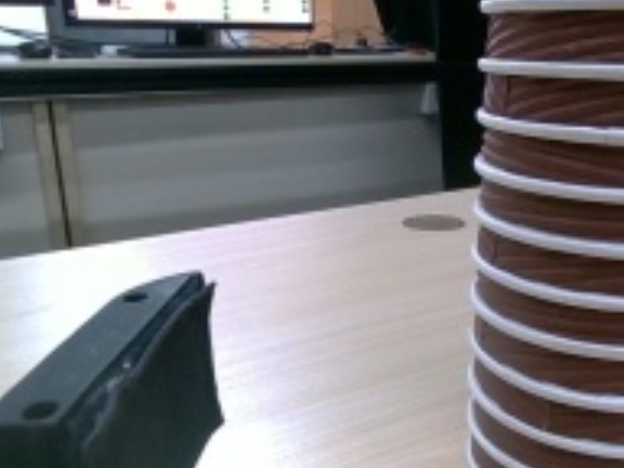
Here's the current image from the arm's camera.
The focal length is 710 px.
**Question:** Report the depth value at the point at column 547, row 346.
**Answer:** Roughly 18.0 cm.

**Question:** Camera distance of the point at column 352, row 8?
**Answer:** Roughly 256.0 cm.

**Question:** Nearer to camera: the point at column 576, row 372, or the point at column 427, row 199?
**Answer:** The point at column 576, row 372.

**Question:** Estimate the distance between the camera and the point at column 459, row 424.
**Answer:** Roughly 25.4 cm.

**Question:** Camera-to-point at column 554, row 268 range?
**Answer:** Roughly 17.8 cm.

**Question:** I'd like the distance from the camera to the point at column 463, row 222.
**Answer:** Roughly 53.7 cm.

